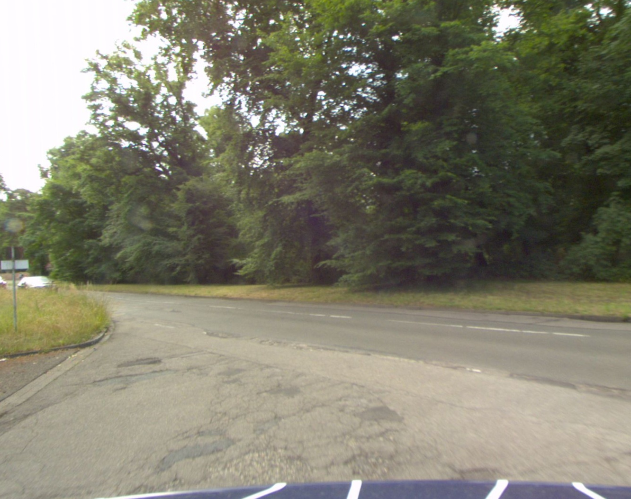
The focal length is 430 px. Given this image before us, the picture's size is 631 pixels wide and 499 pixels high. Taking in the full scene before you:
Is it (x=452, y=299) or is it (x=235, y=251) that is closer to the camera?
(x=452, y=299)

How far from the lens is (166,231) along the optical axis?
34694mm

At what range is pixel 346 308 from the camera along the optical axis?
661 inches

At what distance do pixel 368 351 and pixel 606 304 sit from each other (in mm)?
8377

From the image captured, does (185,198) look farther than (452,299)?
Yes

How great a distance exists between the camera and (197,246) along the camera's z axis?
32.3 meters

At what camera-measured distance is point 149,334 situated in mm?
12132

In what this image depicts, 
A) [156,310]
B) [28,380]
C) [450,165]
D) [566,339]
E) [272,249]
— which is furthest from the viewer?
[272,249]

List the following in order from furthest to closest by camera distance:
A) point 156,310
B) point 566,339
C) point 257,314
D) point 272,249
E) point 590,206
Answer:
point 272,249, point 590,206, point 156,310, point 257,314, point 566,339

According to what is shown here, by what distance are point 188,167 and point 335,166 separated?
2527 cm

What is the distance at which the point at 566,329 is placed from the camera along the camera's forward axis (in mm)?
9968

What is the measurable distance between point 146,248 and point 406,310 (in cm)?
2313

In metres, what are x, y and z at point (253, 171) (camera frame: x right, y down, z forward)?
(-3.02, -3.91, 22.44)

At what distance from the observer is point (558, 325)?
420 inches

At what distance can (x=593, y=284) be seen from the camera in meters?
17.3

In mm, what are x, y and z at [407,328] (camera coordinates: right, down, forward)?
(2405, 2033, 10825)

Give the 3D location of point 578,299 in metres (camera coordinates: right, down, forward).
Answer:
(8.25, 1.56, 12.66)

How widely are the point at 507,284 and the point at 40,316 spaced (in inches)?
708

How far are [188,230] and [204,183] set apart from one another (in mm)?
4795

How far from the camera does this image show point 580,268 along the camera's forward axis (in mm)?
17427

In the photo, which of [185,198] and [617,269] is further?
[185,198]

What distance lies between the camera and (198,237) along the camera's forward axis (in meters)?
31.8

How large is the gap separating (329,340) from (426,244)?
671 centimetres
